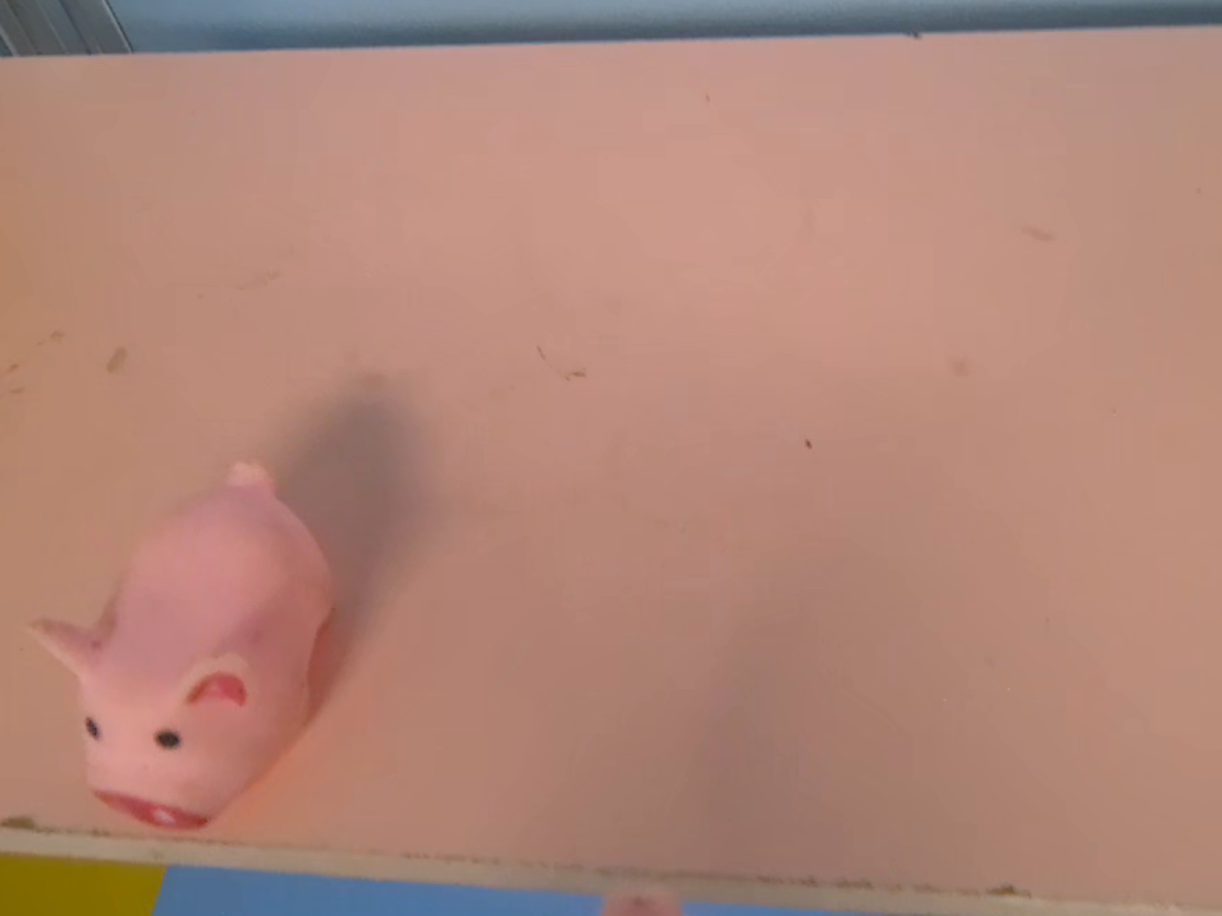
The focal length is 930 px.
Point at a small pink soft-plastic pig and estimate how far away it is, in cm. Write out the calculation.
Position in the image: (196, 653)
Opposite edges: (126, 567), (280, 754)
Apparent size = sqrt((280 - 126)**2 + (754 - 567)**2) = 242 px
Real size ~ 3.5 cm
Depth = focal length * real size / apparent size = 930 * 3.5 / 242 = 13.5 cm
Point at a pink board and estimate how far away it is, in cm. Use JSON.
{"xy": [1143, 479], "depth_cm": 16.5}
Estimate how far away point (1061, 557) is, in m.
0.16
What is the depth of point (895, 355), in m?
0.18
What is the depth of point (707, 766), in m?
0.14
